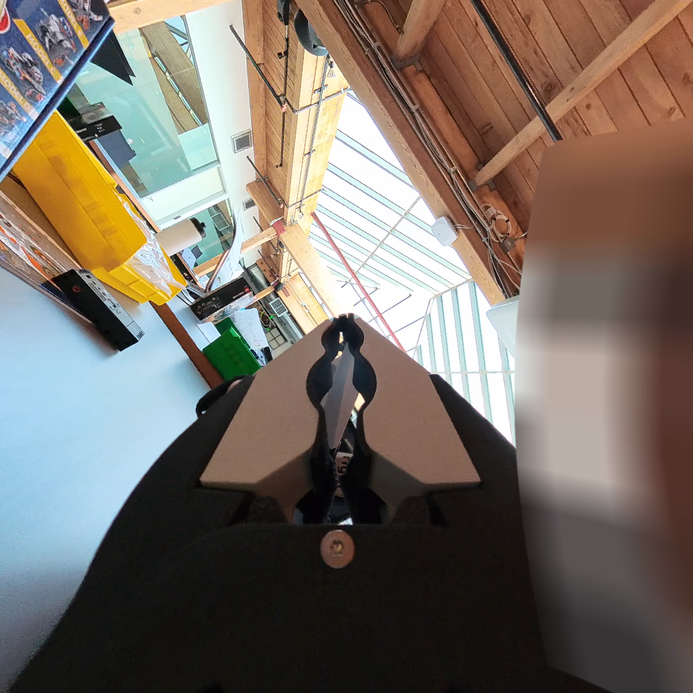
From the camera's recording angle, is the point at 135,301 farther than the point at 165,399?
Yes

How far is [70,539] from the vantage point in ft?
0.535

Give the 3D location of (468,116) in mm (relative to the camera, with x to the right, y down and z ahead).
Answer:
(1080, -2040, 2578)

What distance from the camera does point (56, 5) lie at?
9.46 inches

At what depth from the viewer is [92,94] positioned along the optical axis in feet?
11.897

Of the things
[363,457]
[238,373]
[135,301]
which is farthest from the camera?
[238,373]

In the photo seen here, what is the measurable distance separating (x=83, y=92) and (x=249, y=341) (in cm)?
442.8

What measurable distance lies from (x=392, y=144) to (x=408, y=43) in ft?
2.274

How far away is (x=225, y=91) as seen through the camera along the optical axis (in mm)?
4610

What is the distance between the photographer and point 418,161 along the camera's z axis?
100.96 inches

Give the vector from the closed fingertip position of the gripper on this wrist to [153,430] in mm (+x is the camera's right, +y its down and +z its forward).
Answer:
(-219, 109, 178)

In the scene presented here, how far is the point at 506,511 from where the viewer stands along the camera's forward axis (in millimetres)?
59

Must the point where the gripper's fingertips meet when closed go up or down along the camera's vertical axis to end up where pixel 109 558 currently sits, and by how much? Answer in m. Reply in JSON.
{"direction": "down", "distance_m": 0.053}

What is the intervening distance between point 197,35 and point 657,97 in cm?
495.4

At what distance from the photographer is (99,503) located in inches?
7.79

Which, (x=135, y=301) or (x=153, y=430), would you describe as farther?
(x=135, y=301)

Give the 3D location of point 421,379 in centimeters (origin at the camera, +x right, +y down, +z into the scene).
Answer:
(2.4, 1.1, 9.4)

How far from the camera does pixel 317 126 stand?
4.561 meters

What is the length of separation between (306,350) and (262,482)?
0.170 feet

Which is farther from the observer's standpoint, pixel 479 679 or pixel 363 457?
pixel 363 457

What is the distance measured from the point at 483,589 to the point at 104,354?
42.1 cm

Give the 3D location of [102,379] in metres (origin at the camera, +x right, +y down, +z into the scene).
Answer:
(-0.251, 0.034, 0.299)

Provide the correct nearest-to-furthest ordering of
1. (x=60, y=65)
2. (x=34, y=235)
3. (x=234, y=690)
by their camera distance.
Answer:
(x=234, y=690), (x=60, y=65), (x=34, y=235)

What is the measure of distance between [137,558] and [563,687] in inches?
2.66

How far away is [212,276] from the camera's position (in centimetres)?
132.3

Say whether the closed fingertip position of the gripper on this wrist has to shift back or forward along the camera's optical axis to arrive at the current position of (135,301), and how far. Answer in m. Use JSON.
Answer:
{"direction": "forward", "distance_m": 0.450}

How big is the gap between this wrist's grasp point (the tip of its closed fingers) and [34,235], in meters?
0.455
